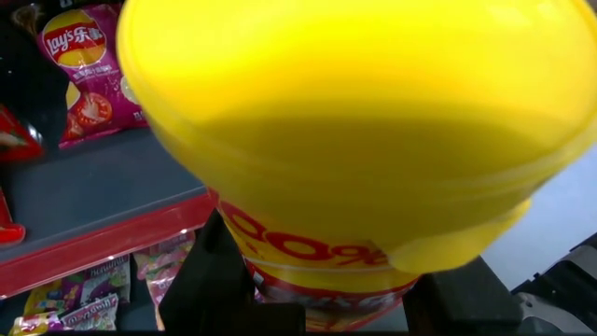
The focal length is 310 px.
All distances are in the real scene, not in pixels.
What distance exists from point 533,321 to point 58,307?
86.1cm

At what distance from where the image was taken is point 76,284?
2.276ft

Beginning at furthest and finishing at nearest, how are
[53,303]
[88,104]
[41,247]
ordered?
[53,303] → [88,104] → [41,247]

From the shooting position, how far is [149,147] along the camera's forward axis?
16.11 inches

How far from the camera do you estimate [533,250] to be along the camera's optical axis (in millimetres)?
454

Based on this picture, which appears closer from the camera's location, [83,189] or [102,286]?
[83,189]

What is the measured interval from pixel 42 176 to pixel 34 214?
0.214 ft

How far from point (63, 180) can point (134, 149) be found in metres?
0.089

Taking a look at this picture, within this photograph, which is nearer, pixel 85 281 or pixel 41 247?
pixel 41 247

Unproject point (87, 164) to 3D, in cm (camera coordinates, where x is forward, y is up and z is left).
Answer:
(39.5, 0.6, 27.5)

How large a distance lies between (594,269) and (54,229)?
0.668 meters

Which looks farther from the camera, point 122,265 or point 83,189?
point 122,265

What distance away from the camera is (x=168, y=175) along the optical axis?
0.370m

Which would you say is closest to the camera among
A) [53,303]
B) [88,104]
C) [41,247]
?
[41,247]

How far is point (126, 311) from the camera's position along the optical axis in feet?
2.143

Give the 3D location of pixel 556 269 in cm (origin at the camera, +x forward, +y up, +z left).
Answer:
(42.1, -14.1, -36.4)

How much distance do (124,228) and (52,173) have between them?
0.156 meters

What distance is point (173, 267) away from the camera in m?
0.676

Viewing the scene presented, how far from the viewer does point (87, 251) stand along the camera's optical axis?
0.319m

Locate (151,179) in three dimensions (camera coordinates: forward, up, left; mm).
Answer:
(367, -13, 176)

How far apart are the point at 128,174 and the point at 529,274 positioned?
570 mm

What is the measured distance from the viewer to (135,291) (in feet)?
2.224

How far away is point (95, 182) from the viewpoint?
37.0 centimetres
